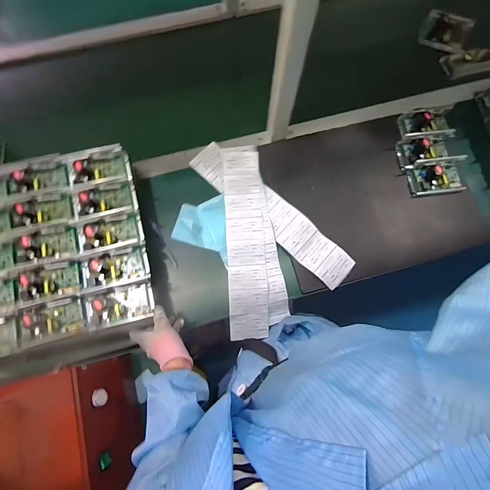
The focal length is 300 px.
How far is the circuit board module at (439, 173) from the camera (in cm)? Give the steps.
Edges: (405, 168), (464, 160)
Actual span ≈ 15.0 cm
Span in pixels = √((464 − 405)² + (168 − 160)²) = 60 px
Depth = focal length × actual span / span in pixels = 300 × 15.0 / 60 = 75.0 cm
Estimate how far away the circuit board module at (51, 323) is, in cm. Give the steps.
Edges: (19, 327), (83, 311)
Actual span ≈ 13.1 cm
Span in pixels = √((83 − 19)² + (327 − 311)²) = 66 px
Depth = focal length × actual span / span in pixels = 300 × 13.1 / 66 = 59.5 cm
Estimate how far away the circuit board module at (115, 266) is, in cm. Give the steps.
Edges: (82, 274), (148, 260)
Actual span ≈ 14.1 cm
Span in pixels = √((148 − 82)² + (274 − 260)²) = 67 px
Depth = focal length × actual span / span in pixels = 300 × 14.1 / 67 = 63.1 cm
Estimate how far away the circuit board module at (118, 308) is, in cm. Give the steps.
Edges: (84, 312), (153, 298)
Actual span ≈ 14.2 cm
Span in pixels = √((153 − 84)² + (312 − 298)²) = 70 px
Depth = focal length × actual span / span in pixels = 300 × 14.2 / 70 = 60.9 cm
